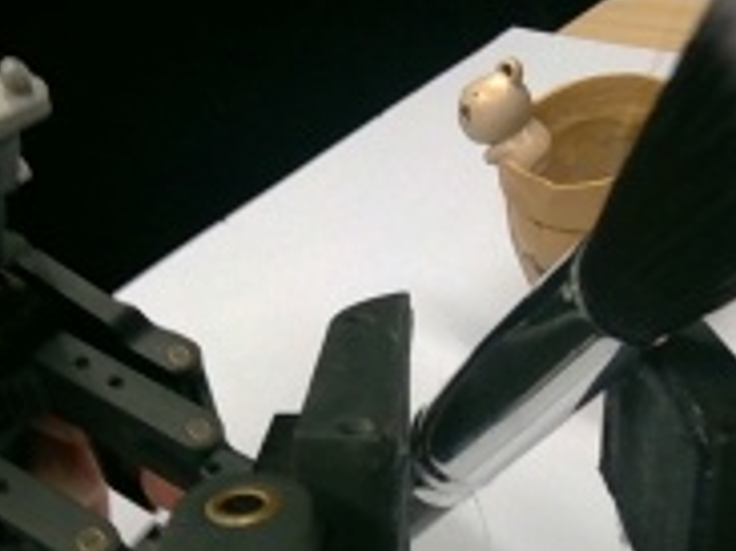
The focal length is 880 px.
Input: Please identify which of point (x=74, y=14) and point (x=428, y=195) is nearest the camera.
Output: point (x=428, y=195)
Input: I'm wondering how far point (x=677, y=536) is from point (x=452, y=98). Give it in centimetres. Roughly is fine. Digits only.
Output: 50
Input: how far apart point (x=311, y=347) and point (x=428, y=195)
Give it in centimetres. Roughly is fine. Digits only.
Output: 12
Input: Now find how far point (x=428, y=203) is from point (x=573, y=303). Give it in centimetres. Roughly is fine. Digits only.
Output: 38
